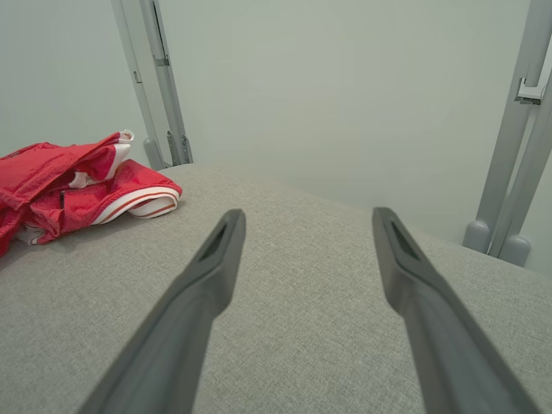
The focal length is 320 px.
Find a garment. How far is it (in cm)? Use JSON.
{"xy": [52, 190], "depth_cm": 36.9}
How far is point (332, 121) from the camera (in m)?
0.732
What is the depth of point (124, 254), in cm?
35.0
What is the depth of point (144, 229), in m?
0.393
